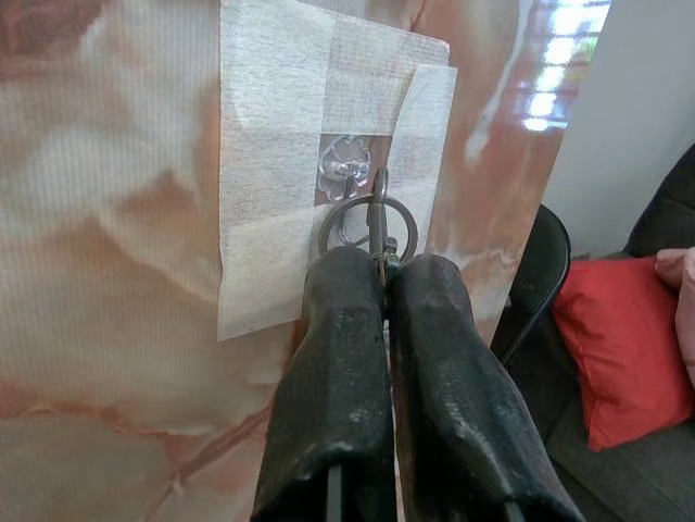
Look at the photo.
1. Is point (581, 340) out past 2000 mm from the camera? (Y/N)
N
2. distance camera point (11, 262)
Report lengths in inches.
That's 3.5 in.
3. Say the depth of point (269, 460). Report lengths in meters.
0.062 m or so.
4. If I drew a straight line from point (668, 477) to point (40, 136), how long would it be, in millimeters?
roughly 1026 mm
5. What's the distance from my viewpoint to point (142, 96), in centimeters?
It's roughly 9.1 cm from the lens.
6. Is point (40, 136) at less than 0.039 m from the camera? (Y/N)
N
